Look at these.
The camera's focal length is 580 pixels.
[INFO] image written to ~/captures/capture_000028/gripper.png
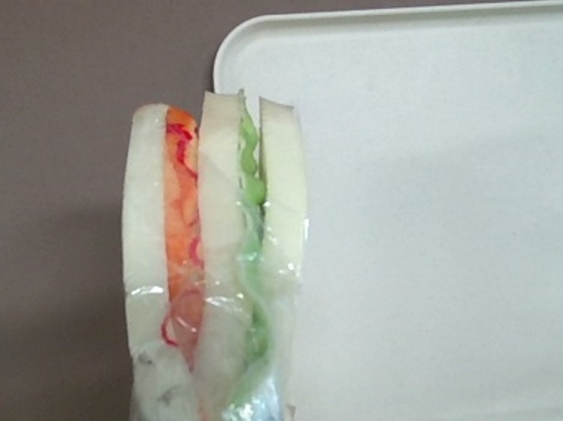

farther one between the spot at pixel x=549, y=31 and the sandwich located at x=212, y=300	the spot at pixel x=549, y=31
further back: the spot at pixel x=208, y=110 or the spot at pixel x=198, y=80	the spot at pixel x=198, y=80
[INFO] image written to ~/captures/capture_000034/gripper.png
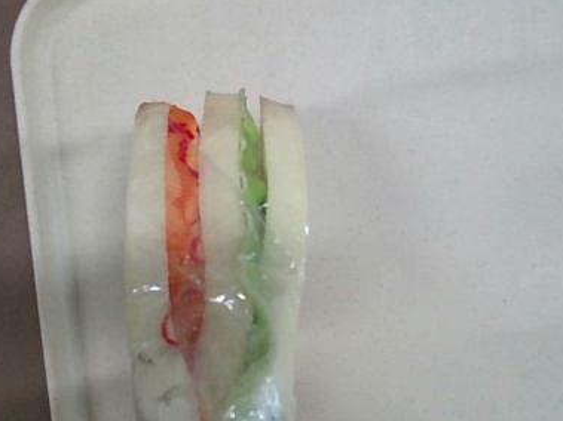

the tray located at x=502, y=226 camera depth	8.8 in
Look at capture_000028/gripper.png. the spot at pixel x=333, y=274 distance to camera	13.6 in
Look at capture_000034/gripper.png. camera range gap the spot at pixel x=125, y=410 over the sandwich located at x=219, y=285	3.8 in
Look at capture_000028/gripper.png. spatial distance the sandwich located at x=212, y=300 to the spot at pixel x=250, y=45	9.5 in
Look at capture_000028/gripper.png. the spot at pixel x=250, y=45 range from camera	13.3 in
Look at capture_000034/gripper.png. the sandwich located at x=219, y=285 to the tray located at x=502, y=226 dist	5.5 in
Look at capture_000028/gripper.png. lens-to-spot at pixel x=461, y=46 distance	13.8 in
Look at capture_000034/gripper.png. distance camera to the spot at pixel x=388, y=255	8.8 in
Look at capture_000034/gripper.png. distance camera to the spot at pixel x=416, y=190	8.8 in
